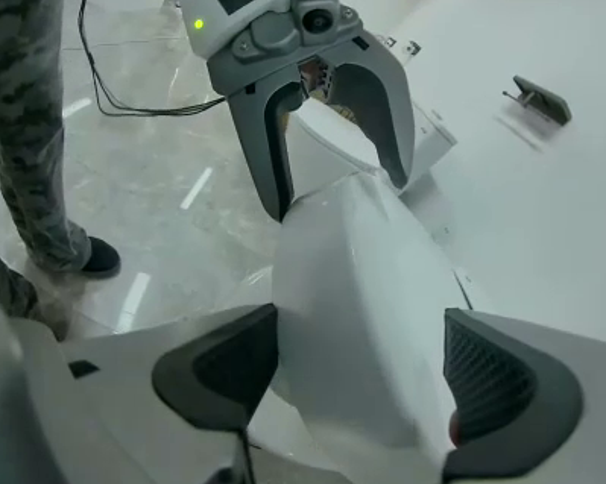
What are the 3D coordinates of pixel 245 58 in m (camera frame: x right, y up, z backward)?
(-0.041, 0.106, -0.113)

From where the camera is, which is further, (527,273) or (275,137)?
(527,273)

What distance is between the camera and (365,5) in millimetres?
2597

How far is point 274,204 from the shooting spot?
147 mm

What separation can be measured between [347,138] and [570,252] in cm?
88.7

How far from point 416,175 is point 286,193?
0.86m

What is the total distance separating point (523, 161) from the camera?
529mm

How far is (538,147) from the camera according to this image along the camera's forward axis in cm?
47.7

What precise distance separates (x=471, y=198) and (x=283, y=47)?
0.89 m

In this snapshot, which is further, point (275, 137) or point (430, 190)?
point (430, 190)

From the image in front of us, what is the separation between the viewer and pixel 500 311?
0.51 metres

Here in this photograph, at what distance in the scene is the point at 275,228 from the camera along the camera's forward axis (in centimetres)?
103.0

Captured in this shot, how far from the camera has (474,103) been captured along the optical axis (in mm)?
791

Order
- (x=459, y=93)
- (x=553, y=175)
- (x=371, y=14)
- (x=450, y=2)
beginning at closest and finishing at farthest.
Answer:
1. (x=553, y=175)
2. (x=459, y=93)
3. (x=450, y=2)
4. (x=371, y=14)

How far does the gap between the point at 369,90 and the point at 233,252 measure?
80.5cm

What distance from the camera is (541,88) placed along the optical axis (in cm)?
39.9

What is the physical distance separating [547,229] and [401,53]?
101.79 inches

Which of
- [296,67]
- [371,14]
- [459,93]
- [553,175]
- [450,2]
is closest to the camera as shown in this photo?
[296,67]

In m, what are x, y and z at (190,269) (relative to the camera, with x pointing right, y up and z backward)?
(-0.362, -0.094, -0.752)

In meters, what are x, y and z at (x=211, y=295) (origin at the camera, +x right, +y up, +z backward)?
(-0.291, -0.172, -0.750)

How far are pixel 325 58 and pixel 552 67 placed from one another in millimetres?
1171

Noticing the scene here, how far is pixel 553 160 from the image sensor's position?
423 millimetres

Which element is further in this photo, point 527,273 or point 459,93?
point 459,93
